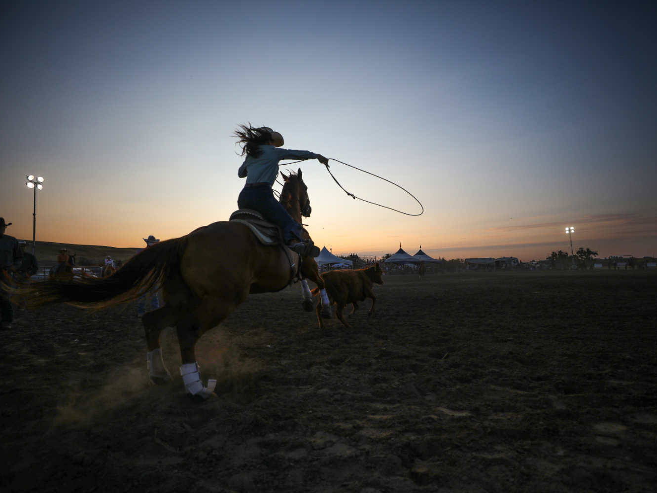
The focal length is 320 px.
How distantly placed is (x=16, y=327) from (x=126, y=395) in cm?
613

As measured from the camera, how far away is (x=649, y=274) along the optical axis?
27.8 meters

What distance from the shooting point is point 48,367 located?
4.02m

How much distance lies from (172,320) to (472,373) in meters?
3.11

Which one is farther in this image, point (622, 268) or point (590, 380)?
point (622, 268)

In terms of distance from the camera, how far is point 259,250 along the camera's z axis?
3329mm

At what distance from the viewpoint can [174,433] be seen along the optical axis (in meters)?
2.26

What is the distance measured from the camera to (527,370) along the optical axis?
3.44m

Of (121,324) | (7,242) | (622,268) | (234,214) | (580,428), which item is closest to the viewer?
(580,428)

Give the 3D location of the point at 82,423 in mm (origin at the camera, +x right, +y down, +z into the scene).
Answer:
(-1856, 1334, 2456)

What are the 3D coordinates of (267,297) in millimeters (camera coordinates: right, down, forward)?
(-2812, 2385, 14869)

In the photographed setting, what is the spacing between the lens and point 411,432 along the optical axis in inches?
85.4

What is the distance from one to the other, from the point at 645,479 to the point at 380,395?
1.75 metres

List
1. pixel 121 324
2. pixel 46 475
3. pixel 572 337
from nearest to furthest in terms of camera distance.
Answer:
pixel 46 475
pixel 572 337
pixel 121 324

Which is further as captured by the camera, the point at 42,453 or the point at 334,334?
the point at 334,334

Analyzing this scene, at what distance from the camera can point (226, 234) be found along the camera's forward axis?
308cm

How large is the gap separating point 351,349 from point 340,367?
35.8 inches

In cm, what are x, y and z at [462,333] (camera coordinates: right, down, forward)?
(233, 152, 545)

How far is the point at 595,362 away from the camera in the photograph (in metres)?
3.65

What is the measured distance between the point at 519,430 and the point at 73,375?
14.7 ft

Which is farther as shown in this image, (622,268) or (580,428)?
(622,268)

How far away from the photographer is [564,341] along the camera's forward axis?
4714 mm

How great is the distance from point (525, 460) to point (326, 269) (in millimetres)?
44375
